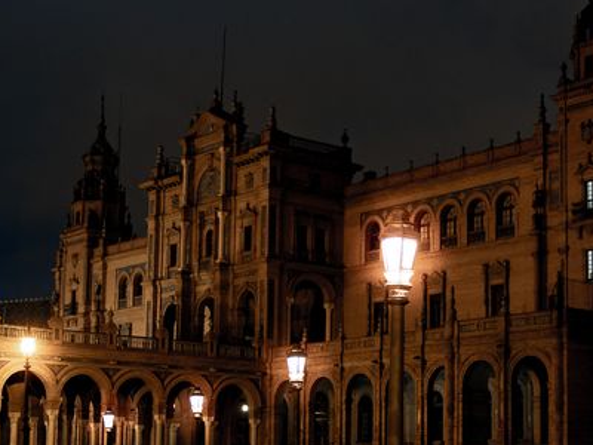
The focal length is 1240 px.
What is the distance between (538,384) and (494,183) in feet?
43.8

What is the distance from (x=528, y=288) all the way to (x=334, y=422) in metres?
11.5

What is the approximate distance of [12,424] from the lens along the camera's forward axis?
2174 inches

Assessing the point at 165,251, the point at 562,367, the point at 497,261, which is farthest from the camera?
the point at 165,251

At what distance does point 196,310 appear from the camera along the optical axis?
71.8 metres

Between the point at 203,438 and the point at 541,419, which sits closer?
the point at 541,419

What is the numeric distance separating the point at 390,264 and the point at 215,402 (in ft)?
171

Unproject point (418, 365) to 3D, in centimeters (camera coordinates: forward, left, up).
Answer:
(5566, -552, -645)

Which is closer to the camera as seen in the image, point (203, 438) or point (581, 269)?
point (581, 269)

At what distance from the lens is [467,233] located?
62.7m

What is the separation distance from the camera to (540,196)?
2280 inches

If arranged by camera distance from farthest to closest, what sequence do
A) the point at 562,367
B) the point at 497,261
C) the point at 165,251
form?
the point at 165,251 > the point at 497,261 > the point at 562,367

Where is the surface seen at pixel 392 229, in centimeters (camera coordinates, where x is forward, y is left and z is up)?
(1299, -100, -7)

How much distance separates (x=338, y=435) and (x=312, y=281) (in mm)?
11203

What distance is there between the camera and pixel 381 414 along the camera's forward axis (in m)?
57.0

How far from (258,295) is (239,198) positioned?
6.30 meters

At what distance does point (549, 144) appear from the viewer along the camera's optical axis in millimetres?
58185

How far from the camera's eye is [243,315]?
225 feet

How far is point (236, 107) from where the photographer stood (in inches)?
2854

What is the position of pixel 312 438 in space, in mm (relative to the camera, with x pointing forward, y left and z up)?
(63607, -785, -11114)

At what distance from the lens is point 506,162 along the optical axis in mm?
61052

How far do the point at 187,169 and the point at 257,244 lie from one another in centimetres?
791

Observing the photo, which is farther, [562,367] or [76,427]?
[76,427]
